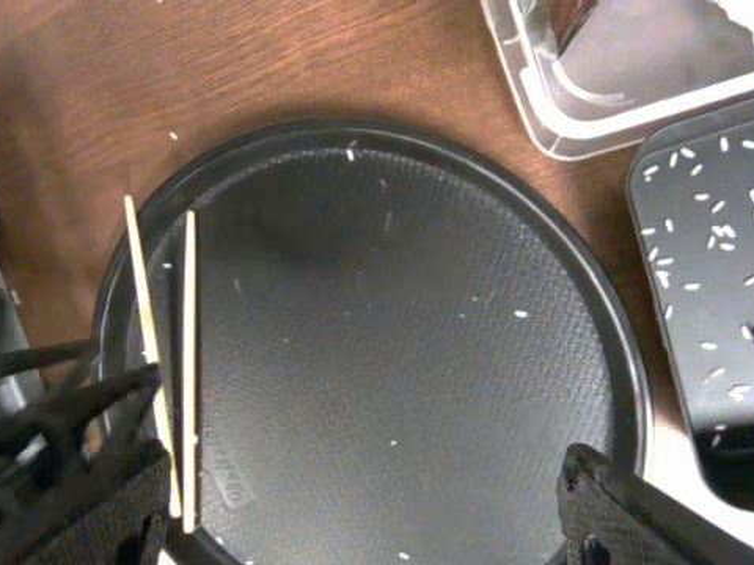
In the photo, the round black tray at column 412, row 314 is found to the right of the gripper.
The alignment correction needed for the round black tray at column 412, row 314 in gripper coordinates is 2.9 cm to the right and 7.5 cm down.
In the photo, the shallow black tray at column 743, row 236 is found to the right of the gripper.
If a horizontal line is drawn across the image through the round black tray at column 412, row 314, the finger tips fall below it.
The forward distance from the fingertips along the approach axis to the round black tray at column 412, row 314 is 20.1 cm.
